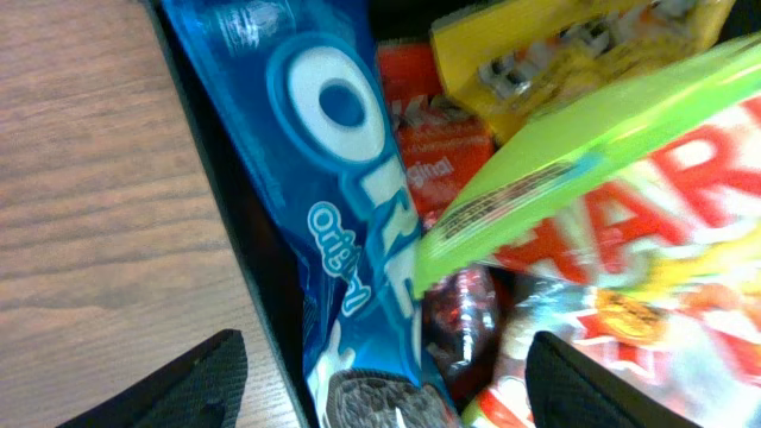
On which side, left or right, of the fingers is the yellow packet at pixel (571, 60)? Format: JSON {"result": "right"}
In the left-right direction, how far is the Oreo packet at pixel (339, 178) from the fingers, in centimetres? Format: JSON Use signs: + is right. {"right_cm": -1.0}
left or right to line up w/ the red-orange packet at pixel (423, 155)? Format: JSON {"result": "right"}
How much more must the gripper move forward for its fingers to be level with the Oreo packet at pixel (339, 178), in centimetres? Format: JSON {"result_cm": 1.9}
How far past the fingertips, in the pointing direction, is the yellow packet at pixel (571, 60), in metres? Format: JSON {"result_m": 0.084}
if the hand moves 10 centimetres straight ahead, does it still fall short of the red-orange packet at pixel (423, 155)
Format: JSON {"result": false}
